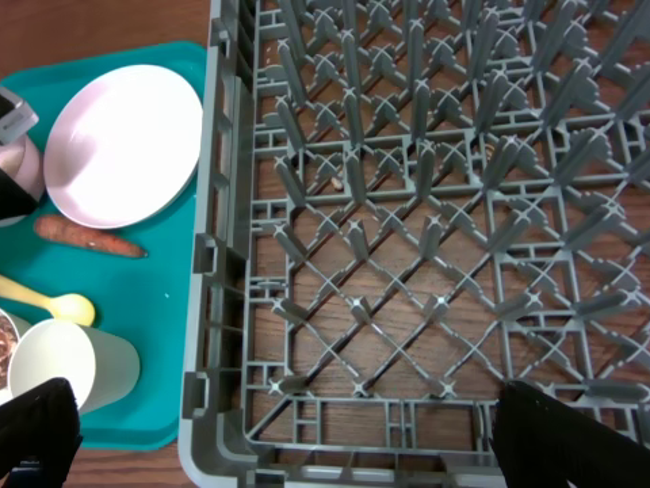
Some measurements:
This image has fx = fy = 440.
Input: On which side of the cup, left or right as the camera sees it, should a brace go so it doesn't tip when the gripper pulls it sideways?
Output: Right
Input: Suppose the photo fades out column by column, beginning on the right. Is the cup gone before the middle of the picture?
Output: No
